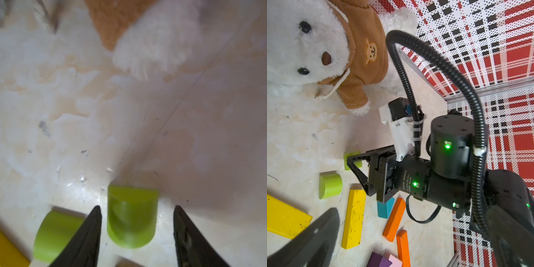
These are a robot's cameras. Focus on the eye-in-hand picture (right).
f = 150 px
Prompt: Figure out if the end effector must move up or down in its own image frame to point at the plush bear near 282,41.
Response: up

Prompt: Relative to my fingertips, how far to the side is the plush bear near 282,41? Round it.
Response: 13 centimetres left

Prompt: Along the line the hand is pointing, how far ahead of the fingertips does the plush bear near 282,41 lie? Round it.
Response: 12 centimetres

